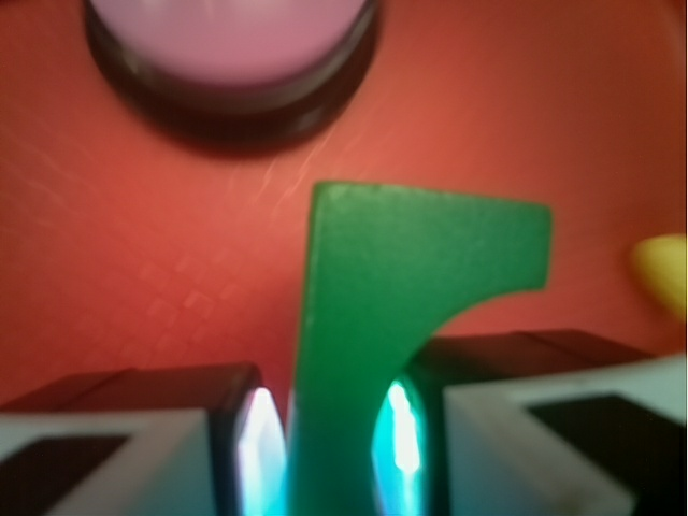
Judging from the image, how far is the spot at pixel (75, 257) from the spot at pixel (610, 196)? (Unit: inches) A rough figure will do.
7
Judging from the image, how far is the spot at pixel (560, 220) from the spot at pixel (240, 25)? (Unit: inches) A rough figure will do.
5
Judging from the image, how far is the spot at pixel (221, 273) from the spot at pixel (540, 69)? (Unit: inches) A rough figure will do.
5
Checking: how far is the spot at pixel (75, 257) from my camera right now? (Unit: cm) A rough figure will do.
10
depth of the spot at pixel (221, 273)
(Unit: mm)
108
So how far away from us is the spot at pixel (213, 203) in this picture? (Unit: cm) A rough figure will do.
11
